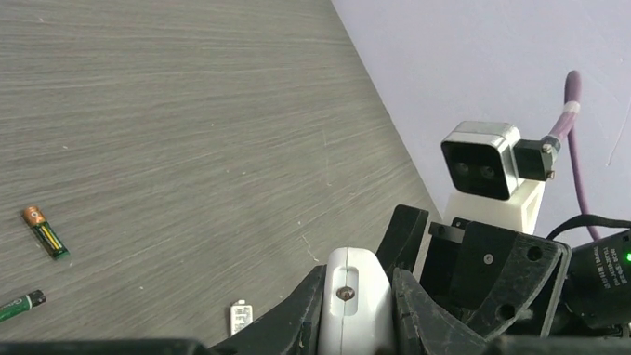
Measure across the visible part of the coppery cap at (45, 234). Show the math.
Real size ≈ 4.3 cm
Edges: (27, 207), (61, 257)
Size in pixels = √((61 - 27)² + (257 - 207)²) = 60 px
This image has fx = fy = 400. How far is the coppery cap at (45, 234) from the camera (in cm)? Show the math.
Distance = focal length · real size / size in pixels = 400 · 4.3 / 60 = 28.7 cm
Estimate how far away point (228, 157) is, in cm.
45.8
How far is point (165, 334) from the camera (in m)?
0.342
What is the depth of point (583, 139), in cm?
68.5
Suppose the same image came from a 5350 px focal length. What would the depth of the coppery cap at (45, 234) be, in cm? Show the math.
Distance = focal length · real size / size in pixels = 5350 · 4.3 / 60 = 383.4 cm
